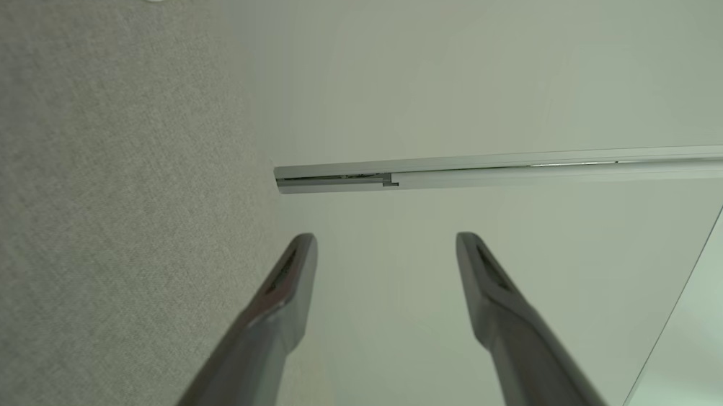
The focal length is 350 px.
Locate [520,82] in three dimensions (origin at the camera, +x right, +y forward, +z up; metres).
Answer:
(0.298, 0.648, 0.228)

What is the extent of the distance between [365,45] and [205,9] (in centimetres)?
39.7

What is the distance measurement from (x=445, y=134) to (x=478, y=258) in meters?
0.66

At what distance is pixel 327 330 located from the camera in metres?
1.01

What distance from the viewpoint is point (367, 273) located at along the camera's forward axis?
2.967 feet

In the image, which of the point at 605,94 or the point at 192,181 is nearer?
the point at 192,181

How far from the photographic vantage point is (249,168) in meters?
0.34

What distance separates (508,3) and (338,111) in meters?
0.36

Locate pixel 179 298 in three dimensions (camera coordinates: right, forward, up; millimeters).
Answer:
(-107, 214, -56)

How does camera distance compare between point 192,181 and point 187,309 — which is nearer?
point 187,309

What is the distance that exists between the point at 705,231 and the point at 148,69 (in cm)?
110.8

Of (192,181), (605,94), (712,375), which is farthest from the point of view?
(712,375)

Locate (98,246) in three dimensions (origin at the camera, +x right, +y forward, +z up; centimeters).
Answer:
(-11.6, 16.4, -2.0)

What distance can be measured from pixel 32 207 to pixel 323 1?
590mm

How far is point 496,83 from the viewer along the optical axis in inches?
25.80

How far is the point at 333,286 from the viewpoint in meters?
0.93

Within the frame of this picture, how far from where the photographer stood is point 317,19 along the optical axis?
2.066 feet

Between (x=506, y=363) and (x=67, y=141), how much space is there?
183 mm

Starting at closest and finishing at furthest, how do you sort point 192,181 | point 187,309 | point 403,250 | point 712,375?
point 187,309
point 192,181
point 403,250
point 712,375

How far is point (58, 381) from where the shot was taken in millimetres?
140

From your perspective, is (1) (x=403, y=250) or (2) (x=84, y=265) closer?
(2) (x=84, y=265)

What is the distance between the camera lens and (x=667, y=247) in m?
0.79

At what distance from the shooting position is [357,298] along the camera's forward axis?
95.0 centimetres
